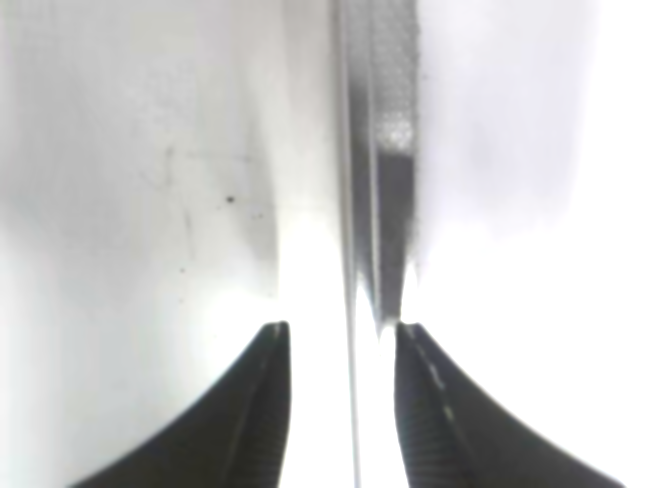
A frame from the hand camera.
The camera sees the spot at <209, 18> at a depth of 112 millimetres.
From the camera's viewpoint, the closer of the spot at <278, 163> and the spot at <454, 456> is the spot at <454, 456>.
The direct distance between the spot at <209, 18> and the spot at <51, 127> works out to 45 millimetres.
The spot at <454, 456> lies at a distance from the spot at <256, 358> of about 43 millimetres.
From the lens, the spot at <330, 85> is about 118 millimetres away.
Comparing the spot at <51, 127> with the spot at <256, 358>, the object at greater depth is the spot at <51, 127>.
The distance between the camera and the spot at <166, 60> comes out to 115 millimetres.
